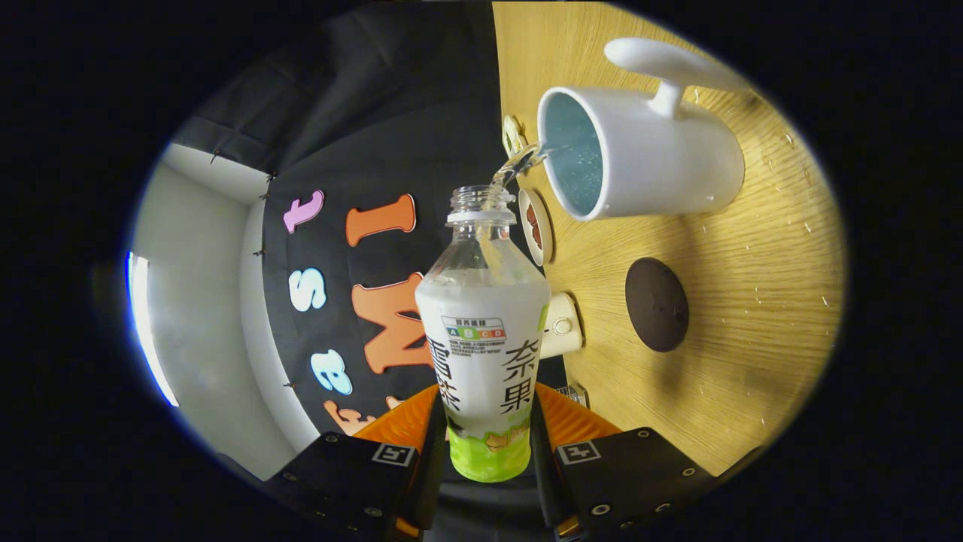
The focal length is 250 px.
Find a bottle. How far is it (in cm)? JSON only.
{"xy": [483, 288], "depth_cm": 8.3}
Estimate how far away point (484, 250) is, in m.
0.09
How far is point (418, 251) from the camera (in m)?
0.74
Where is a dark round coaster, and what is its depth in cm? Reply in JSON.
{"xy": [653, 326], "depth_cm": 18.2}
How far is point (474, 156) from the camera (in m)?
0.75
